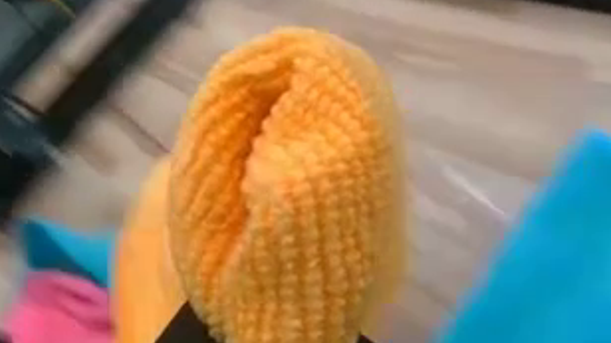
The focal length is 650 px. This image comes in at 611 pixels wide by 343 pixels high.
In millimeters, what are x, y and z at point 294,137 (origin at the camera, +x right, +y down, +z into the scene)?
(-2, -4, 78)

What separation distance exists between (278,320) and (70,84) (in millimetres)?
711

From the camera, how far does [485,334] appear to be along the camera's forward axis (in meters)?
0.34

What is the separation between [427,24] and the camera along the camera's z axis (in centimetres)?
53.9

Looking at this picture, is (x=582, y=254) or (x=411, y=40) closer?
(x=582, y=254)

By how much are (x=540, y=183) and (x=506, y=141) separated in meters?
0.04

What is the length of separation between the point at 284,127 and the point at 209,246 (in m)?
0.02

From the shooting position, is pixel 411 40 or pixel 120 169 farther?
pixel 120 169

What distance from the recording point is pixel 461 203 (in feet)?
1.41

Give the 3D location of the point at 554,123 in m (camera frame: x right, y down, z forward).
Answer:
(0.154, -0.030, 0.438)

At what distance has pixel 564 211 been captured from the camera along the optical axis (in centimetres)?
34.4

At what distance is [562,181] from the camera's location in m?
0.35

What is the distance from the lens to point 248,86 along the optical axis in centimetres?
8.5

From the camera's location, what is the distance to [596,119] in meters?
0.43

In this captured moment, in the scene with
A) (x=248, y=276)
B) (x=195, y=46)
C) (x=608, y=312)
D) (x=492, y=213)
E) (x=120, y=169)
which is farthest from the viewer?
(x=195, y=46)

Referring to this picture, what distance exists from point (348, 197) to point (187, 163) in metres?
0.02

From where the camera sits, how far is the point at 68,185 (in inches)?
24.75

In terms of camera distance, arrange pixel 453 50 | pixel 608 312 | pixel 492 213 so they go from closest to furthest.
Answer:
pixel 608 312, pixel 492 213, pixel 453 50

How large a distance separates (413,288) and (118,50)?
1.529ft

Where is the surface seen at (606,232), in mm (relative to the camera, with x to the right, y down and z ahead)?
(142, 30, 335)

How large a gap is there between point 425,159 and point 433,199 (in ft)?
0.11

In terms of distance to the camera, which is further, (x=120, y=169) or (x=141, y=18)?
(x=141, y=18)

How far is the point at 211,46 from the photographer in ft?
2.16
